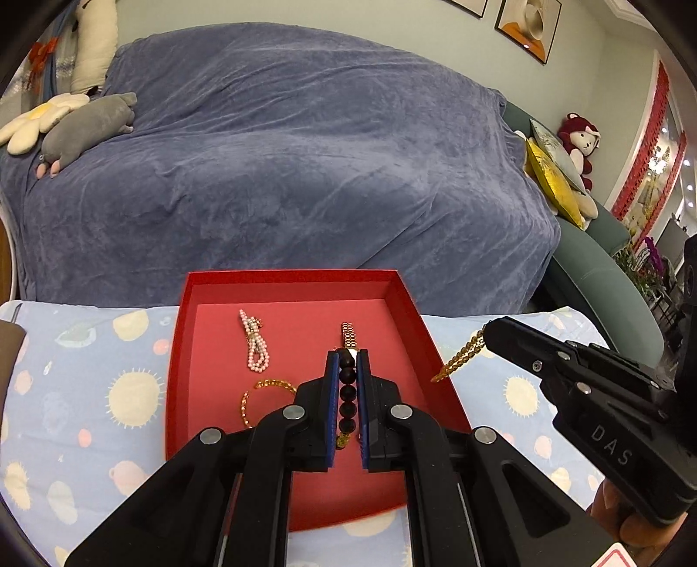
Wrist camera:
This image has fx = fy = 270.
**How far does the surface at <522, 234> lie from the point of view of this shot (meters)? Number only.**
0.845

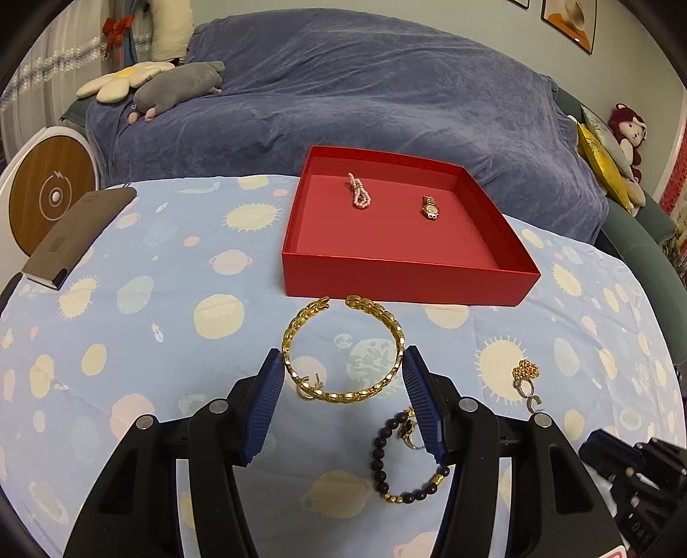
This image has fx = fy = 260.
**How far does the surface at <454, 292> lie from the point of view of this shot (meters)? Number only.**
0.225

